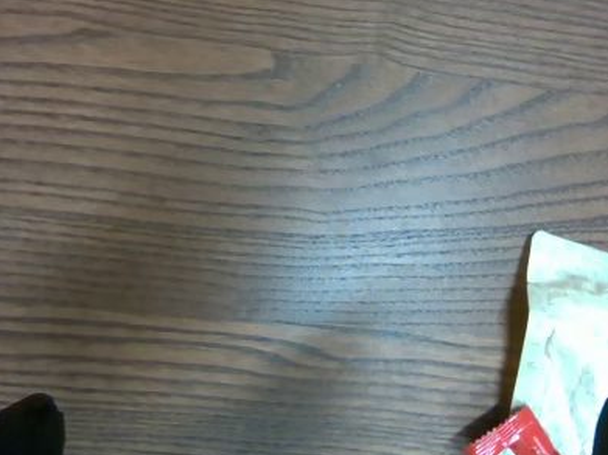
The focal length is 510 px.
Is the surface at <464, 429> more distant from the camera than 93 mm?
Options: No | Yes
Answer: Yes
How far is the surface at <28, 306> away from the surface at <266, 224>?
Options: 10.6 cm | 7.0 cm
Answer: 10.6 cm
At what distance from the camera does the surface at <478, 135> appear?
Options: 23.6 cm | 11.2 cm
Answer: 23.6 cm
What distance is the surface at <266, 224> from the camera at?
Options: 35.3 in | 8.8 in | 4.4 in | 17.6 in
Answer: 8.8 in
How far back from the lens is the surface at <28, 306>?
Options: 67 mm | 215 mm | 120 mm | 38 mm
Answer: 215 mm
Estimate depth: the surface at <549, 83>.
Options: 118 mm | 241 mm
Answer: 241 mm
